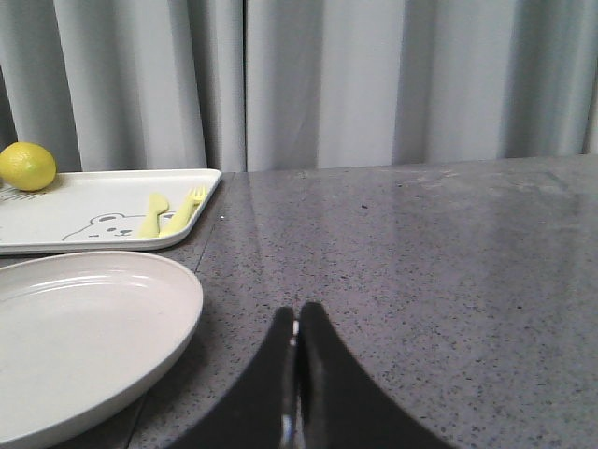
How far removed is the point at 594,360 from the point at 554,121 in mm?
567

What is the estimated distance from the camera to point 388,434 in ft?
0.206

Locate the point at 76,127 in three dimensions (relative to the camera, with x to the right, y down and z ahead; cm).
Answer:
(-33.2, -13.0, 70.0)

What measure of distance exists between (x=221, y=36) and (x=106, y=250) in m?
0.355

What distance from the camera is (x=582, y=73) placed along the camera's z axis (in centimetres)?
68.8

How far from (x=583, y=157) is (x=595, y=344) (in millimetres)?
548

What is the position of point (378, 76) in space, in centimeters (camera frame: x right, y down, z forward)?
(12.1, -20.2, 67.9)

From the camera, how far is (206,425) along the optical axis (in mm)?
67

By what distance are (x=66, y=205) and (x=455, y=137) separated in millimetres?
570

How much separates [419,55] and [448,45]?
0.152 feet

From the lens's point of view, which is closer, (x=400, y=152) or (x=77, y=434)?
(x=77, y=434)

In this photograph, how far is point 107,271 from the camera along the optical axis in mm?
366

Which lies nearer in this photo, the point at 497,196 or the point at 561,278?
the point at 561,278

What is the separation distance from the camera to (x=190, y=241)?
1.506ft

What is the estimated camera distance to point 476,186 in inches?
23.78

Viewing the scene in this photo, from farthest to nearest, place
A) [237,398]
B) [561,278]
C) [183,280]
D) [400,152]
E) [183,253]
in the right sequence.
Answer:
[400,152], [183,253], [561,278], [183,280], [237,398]

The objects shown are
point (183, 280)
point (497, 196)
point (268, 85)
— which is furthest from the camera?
point (268, 85)

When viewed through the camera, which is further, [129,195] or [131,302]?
[129,195]

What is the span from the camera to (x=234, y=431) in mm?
65

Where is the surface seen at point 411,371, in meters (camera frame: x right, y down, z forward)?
(0.066, 0.091, 0.265)

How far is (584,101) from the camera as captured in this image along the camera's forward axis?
27.85 inches

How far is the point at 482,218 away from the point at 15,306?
0.437 meters

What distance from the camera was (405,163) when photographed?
740 millimetres
